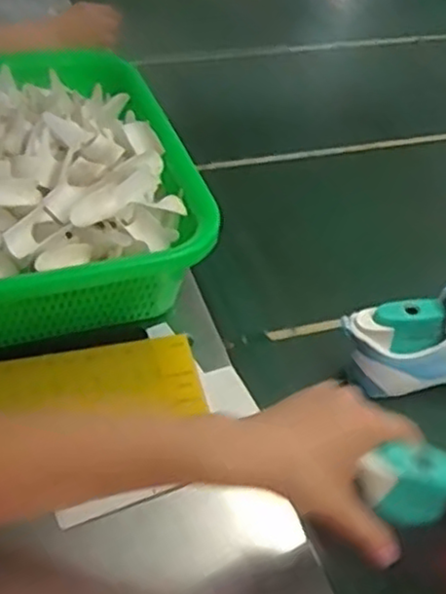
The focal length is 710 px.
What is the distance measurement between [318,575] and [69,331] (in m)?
0.303

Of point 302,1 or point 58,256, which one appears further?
point 302,1

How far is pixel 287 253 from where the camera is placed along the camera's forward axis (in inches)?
34.30

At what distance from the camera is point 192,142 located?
1311 millimetres

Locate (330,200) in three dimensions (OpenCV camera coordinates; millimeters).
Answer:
(144, -130, 950)

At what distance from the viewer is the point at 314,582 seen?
52.9cm

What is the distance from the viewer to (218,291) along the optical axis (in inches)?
28.89

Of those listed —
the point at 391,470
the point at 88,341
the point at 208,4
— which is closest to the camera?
the point at 391,470

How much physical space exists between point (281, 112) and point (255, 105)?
0.060m

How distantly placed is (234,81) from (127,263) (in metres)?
0.759

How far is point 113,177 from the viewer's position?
0.674 m

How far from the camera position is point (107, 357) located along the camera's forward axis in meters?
0.640

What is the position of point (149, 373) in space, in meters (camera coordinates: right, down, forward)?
(-0.066, 0.068, 0.629)

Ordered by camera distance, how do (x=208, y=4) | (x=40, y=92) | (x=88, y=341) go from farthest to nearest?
(x=208, y=4) > (x=40, y=92) > (x=88, y=341)

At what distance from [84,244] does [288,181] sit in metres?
0.420

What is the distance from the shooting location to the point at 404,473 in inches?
18.01

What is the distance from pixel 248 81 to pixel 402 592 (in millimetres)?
955

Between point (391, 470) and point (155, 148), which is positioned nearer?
point (391, 470)

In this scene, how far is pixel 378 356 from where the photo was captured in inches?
26.13

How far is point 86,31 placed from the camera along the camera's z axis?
1062 millimetres

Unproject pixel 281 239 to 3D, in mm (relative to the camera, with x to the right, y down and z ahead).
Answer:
(74, -73, 888)

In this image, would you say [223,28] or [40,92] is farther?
[223,28]

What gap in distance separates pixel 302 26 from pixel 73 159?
53.24 inches
